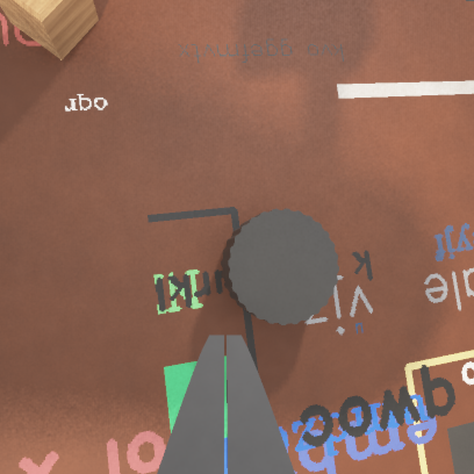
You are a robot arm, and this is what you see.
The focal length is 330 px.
1. What is the lateral distance, with direction, from the gripper tips to the cap at column 280, row 266?
24 millimetres right
2. In its own camera frame, must the tool tip rise or drop to point straight at the surface at column 148, row 16?
up
3. Which way should I jog the tool to line it up with the surface at column 148, row 16, left or right?
left
4. Need depth of the cap at column 280, row 266 from the camera.
about 142 millimetres
5. Can you tell how far the surface at column 148, row 16 is from the camera?
about 163 millimetres
